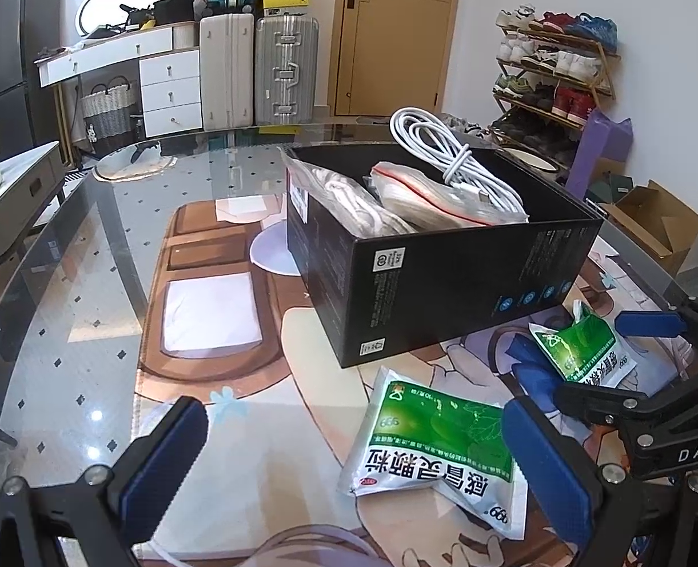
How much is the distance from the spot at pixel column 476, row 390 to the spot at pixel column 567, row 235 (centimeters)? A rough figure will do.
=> About 10 cm apart.
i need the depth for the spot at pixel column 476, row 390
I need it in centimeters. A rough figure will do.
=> Depth: 17 cm.
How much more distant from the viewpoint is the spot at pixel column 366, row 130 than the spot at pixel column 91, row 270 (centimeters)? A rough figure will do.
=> The gap is 35 cm.
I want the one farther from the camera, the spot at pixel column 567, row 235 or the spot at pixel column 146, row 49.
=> The spot at pixel column 146, row 49 lies farther out.
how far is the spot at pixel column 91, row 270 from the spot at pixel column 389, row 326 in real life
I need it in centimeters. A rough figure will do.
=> My estimate is 23 cm.
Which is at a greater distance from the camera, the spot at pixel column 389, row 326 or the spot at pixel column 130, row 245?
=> The spot at pixel column 130, row 245 is the more distant one.
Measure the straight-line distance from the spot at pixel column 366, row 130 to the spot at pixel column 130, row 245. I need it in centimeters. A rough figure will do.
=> Approximately 45 cm.
